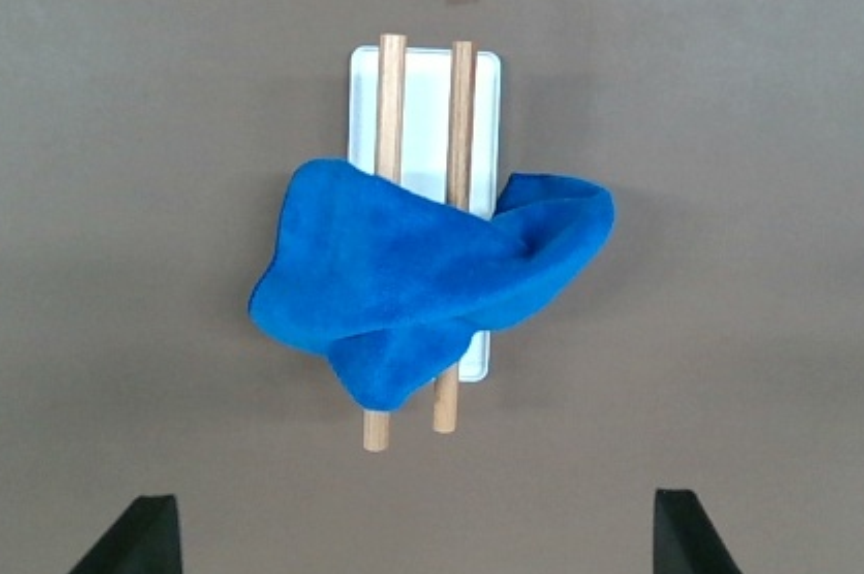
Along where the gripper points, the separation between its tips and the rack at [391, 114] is 11.3 inches.
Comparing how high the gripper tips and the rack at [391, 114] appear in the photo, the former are lower.
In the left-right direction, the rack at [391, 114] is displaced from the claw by 1.3 inches left.
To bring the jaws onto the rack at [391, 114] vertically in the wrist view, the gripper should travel 3.4 inches up.
